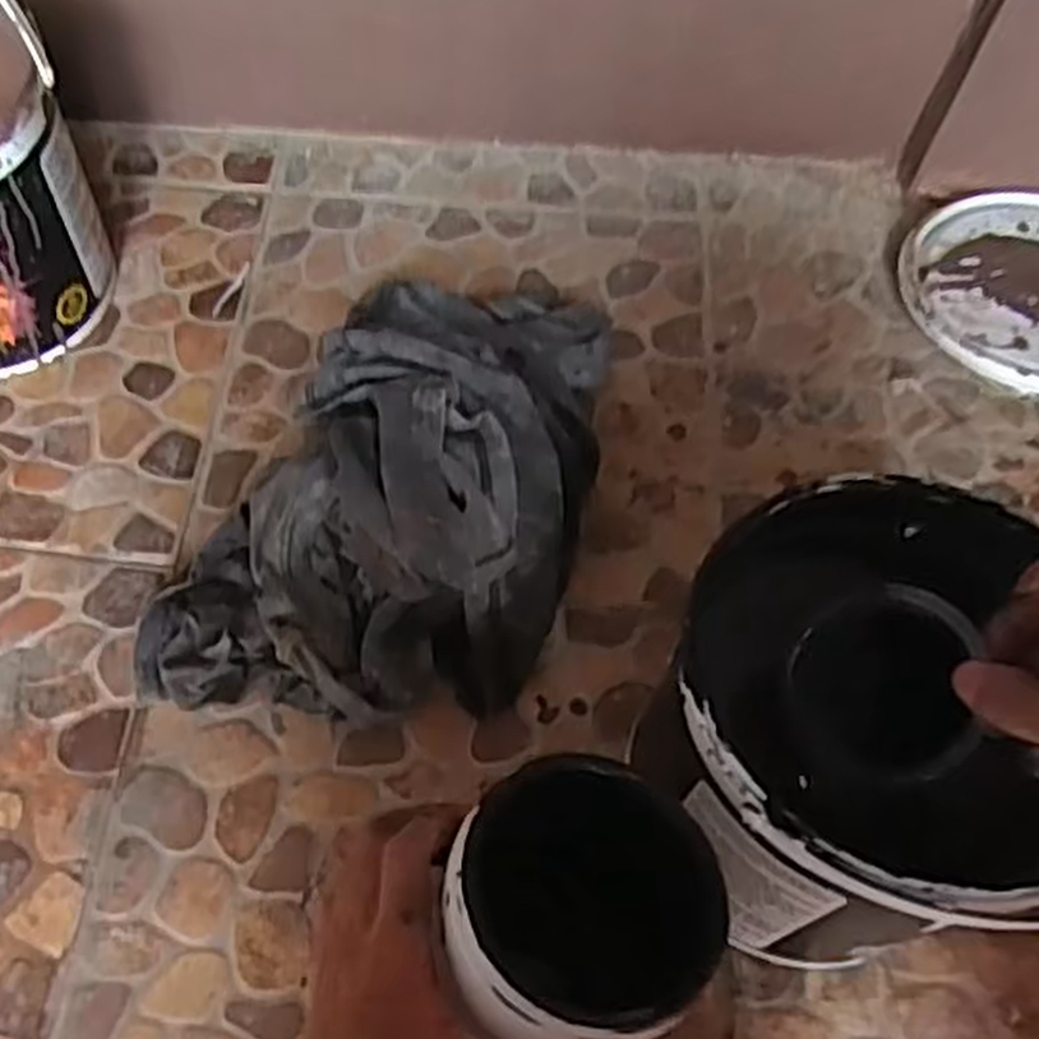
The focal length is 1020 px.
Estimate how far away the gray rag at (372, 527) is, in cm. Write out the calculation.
Opposite edges: (147, 606), (560, 606)
True span ≈ 24.8 cm
Apparent span = 560 − 147 = 413 px
Distance = focal length × true span ÷ apparent span = 1020 × 24.8 ÷ 413 = 61.2 cm
